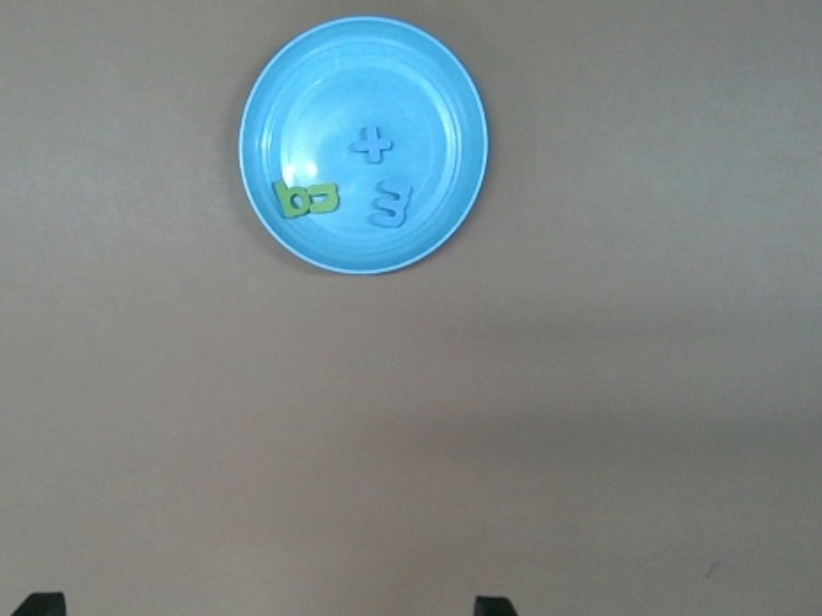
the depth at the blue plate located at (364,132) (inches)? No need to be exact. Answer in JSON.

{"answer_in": 22}

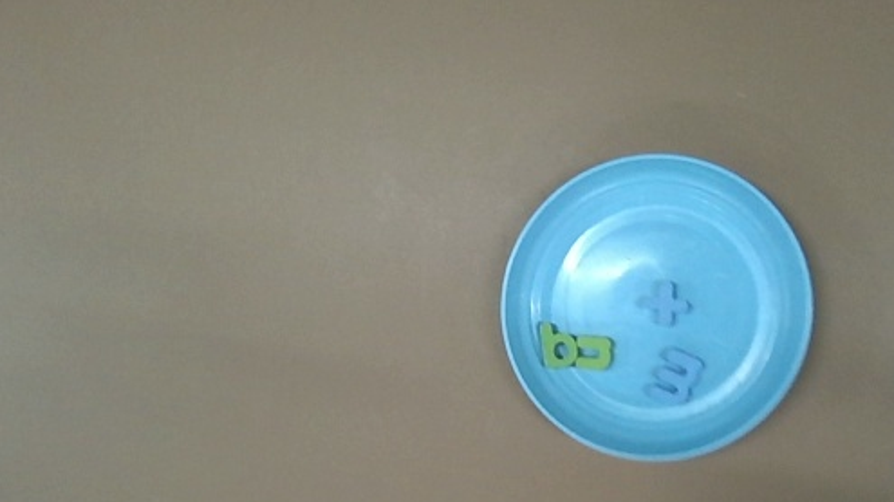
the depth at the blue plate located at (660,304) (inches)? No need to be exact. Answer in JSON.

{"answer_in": 18}

